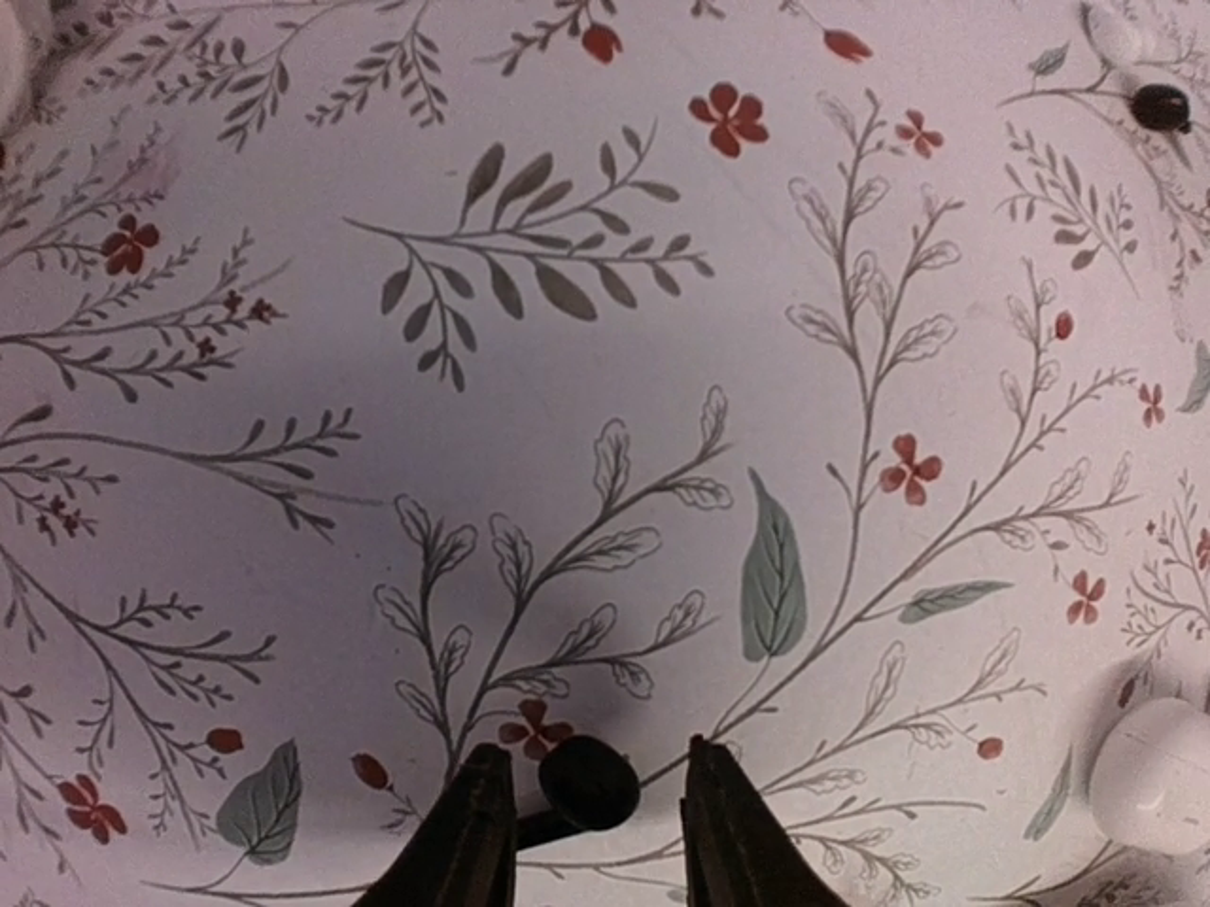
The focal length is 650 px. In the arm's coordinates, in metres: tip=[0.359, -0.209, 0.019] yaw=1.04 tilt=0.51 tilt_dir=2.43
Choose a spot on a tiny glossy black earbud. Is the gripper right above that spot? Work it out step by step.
Tiny glossy black earbud: pixel (590, 783)
Going straight down, the gripper lands at: (593, 735)
Gap right in the picture ≈ 0.000 m
Gap up in the picture ≈ -0.007 m
Picture right, in the arm's axes = (cos(yaw), sin(yaw)) = (cos(1.04), sin(1.04)) = (0.506, 0.862)
Picture up, in the arm's axes = (-sin(yaw), cos(yaw)) = (-0.862, 0.506)
Move = gap right × picture right + gap up × picture up = 0.000 × (0.506, 0.862) + (-0.007) × (-0.862, 0.506) = (0.006, -0.004) m
Target = tip + move = (0.359, -0.209) + (0.006, -0.004) = (0.365, -0.213) m
Length of the move = √(0.006² + (-0.004)²) = 0.007 m
Lined up (within 0.02 m)? 0.007 < 0.02, so yes
